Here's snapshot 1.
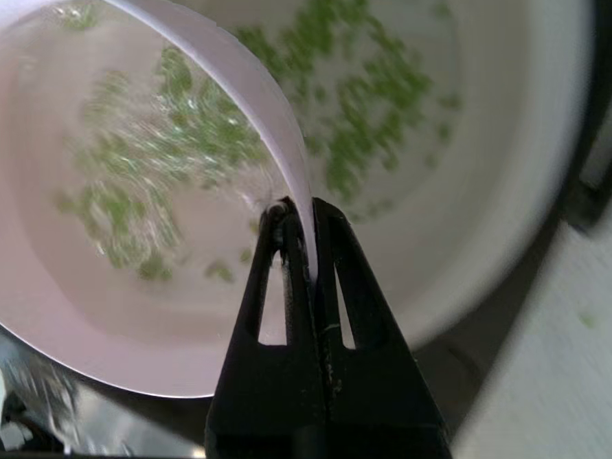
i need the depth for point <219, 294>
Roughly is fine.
Looking through the camera, point <219, 294> is about 198 mm away.
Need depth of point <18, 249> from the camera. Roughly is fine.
The z-distance from the camera to point <18, 249> is 187 mm.
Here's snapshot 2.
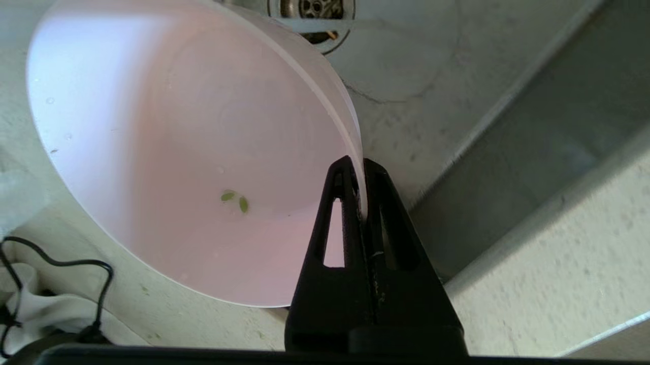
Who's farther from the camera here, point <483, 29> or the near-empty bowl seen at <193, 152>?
Looking at point <483, 29> and the near-empty bowl seen at <193, 152>, the one further back is point <483, 29>.
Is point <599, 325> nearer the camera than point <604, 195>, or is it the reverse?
Of point <599, 325> and point <604, 195>, the camera is closer to point <604, 195>.
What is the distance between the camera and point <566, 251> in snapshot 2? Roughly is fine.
Point <566, 251> in snapshot 2 is at a depth of 220 mm.
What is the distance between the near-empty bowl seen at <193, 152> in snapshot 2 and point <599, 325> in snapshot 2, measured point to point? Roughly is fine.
The distance from the near-empty bowl seen at <193, 152> in snapshot 2 to point <599, 325> in snapshot 2 is 302 mm.
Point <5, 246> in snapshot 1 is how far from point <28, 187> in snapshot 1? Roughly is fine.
The straight-line distance between point <28, 187> in snapshot 1 and point <5, 246> in snapshot 1 is 28 mm.
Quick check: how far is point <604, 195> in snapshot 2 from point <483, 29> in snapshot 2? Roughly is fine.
Between point <604, 195> in snapshot 2 and point <483, 29> in snapshot 2, the distance is 250 mm.
